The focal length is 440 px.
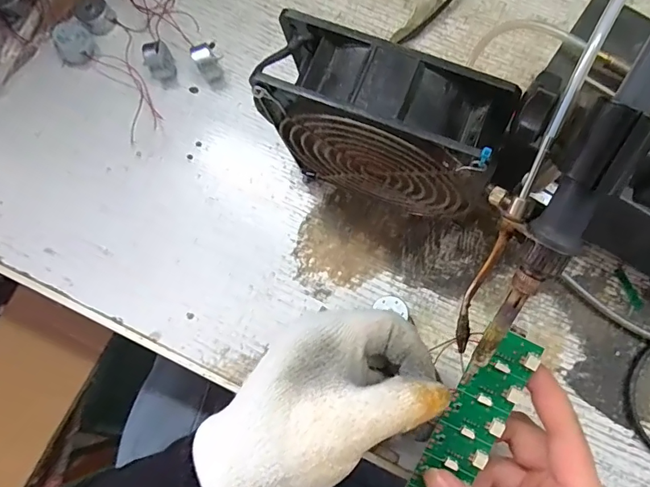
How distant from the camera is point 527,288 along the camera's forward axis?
17.7 cm

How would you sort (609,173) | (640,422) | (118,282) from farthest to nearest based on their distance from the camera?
1. (118,282)
2. (640,422)
3. (609,173)

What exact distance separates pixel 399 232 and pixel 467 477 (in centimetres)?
15.8

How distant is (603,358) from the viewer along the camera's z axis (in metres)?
0.264

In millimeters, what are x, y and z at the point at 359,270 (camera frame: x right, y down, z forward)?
(25, 19, 305)

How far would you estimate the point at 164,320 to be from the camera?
1.037 feet

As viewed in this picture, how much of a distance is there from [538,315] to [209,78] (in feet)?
0.942

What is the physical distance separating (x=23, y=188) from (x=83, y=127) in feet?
0.197

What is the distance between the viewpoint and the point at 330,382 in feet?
0.676

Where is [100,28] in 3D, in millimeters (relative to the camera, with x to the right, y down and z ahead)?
(-163, -161, 368)

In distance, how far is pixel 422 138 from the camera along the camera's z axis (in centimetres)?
19.7

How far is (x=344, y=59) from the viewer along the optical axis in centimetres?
21.2

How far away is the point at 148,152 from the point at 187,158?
0.028 m

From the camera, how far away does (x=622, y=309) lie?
0.269m

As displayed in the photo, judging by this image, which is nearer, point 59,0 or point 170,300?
point 170,300

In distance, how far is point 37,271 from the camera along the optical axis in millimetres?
336

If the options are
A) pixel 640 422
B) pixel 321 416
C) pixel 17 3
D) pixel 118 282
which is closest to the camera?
pixel 321 416

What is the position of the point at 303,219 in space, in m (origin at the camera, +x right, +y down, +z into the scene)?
(-0.013, -0.017, 0.319)

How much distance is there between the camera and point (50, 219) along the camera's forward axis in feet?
1.131

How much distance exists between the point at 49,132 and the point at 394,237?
0.846ft

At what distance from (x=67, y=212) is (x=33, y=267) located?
0.042m

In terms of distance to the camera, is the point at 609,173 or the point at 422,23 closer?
the point at 609,173
